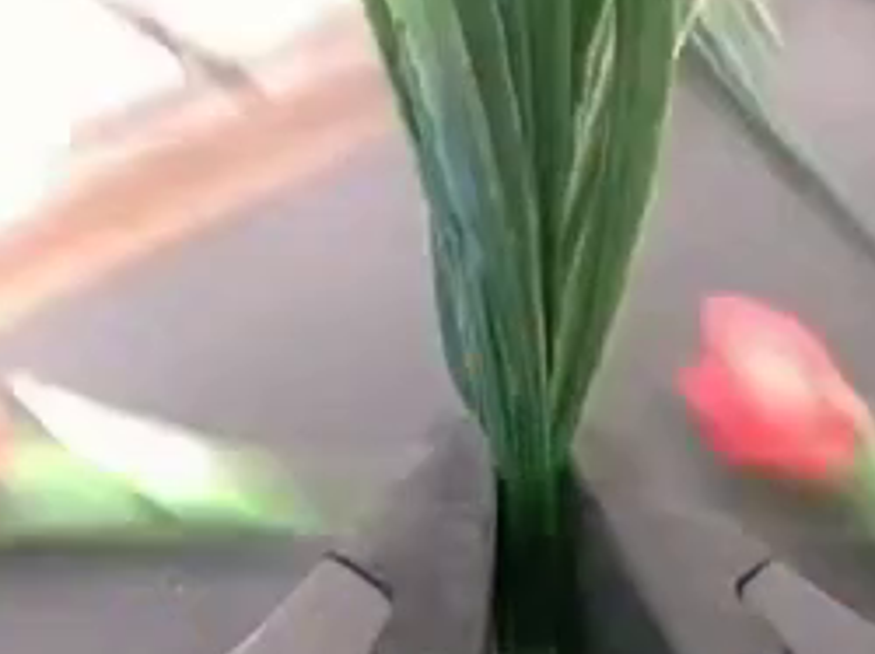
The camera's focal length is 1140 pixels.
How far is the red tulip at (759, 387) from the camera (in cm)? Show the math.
True size ≈ 6.7 cm
Endpoints: (699, 367), (868, 424)
Apparent size = √((868 - 699)² + (424 - 367)²) = 178 px
Distance = focal length · true size / apparent size = 1140 · 6.7 / 178 = 42.9 cm
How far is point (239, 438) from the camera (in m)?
0.41
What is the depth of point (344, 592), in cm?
7.0
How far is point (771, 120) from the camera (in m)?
0.62
